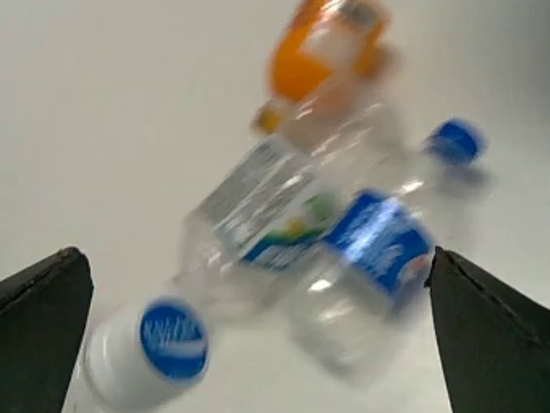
In this picture, how far from the camera is the orange bottle @ column 327, row 39? Roughly is fine.
Answer: 432 millimeters
the depth at the spot at column 392, row 316? Roughly is fine.
Answer: 386 millimeters
Given the spot at column 143, row 188 and the spot at column 505, row 269, return the one closer to the camera.
Answer: the spot at column 505, row 269
depth from camera for the spot at column 348, row 238
Roughly is fine.
Answer: 357 millimeters
Can you tell me whether the spot at column 109, row 96 or the spot at column 419, row 259 is closer to the camera?
Answer: the spot at column 419, row 259
